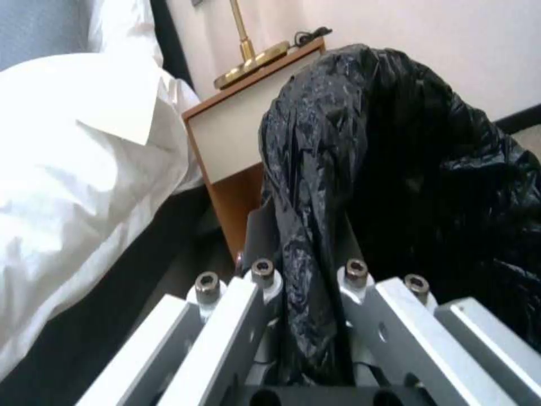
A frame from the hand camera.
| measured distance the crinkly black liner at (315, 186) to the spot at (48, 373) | 477 mm |
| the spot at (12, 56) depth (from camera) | 672 mm |
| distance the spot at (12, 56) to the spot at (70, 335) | 592 mm |
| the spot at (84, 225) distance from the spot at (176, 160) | 253 mm |
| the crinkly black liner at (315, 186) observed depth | 109 mm |
